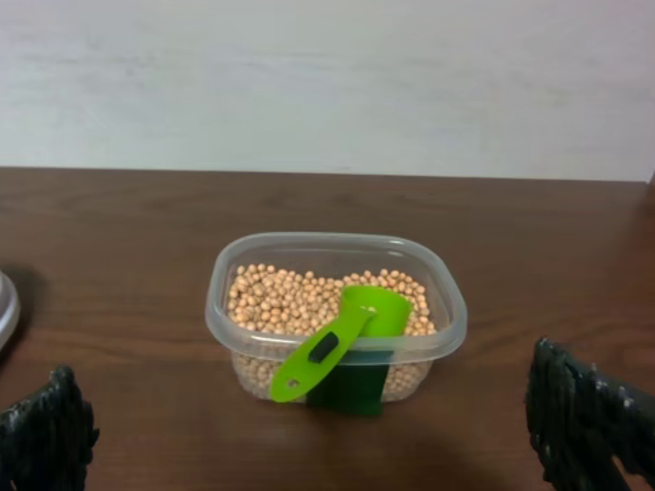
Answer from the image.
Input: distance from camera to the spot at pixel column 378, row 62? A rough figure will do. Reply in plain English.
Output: I'd say 548 mm.
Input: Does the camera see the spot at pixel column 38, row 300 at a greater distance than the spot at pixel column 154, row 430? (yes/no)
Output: Yes.
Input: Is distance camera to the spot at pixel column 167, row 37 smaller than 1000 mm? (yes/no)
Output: Yes.
